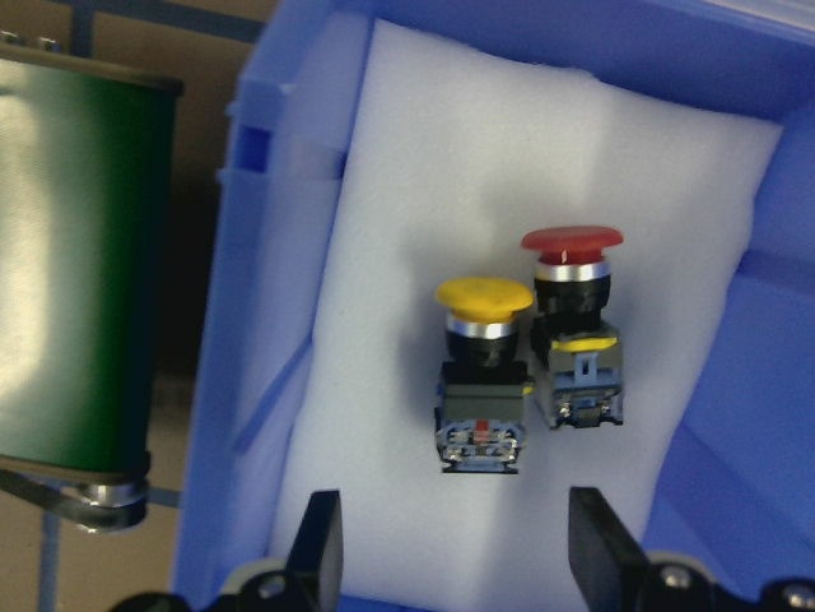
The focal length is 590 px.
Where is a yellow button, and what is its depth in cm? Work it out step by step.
Pixel: (476, 298)
Edge pixels: (438, 300), (532, 300)
Size in the image = 532 − 438 = 94 px
True size ≈ 3.7 cm
Depth = focal length × true size ÷ size in the image = 590 × 3.7 ÷ 94 = 23.2 cm
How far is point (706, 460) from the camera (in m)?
0.25
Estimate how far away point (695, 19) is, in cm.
20.3
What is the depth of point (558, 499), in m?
0.28
